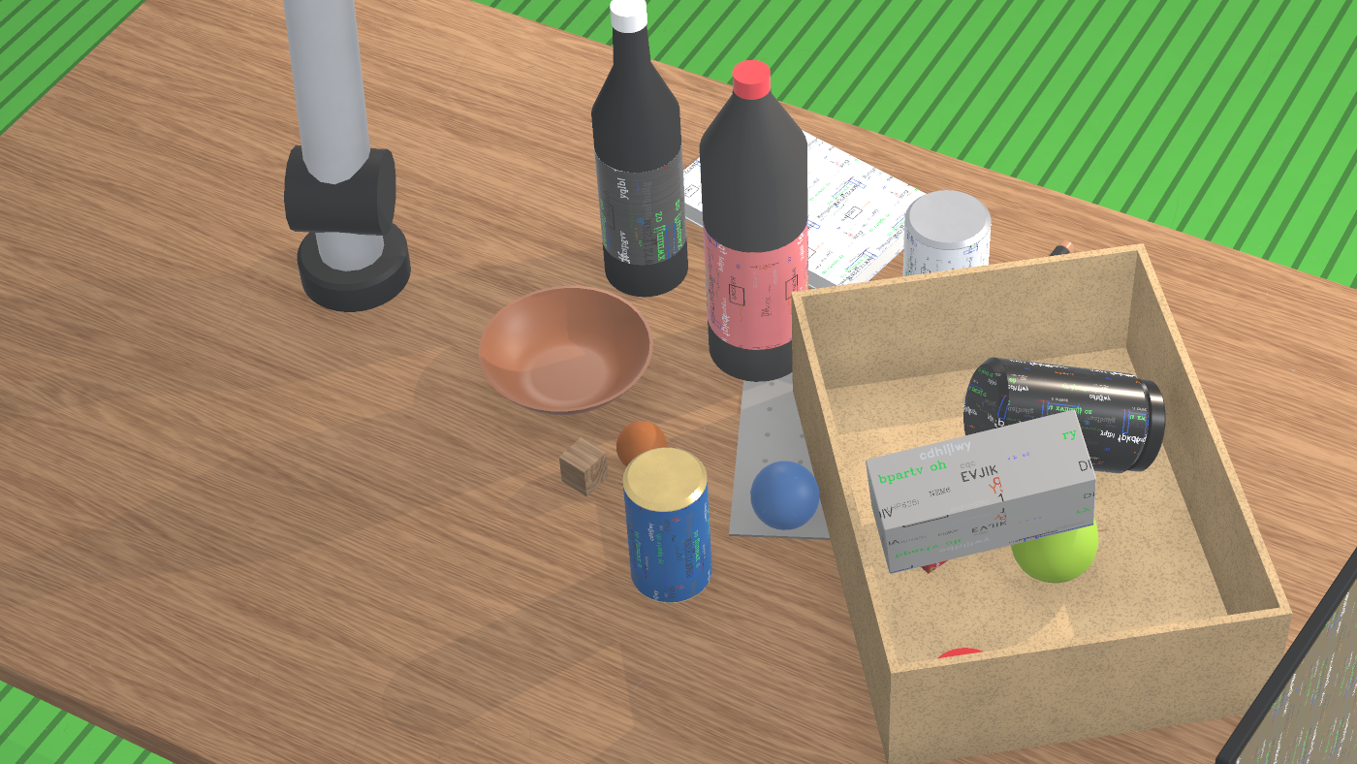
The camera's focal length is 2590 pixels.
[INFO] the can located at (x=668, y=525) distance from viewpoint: 201 cm.
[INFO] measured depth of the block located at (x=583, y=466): 215 cm.
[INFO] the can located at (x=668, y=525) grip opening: 6 cm.
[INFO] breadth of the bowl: 15 cm.
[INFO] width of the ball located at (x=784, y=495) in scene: 5 cm.
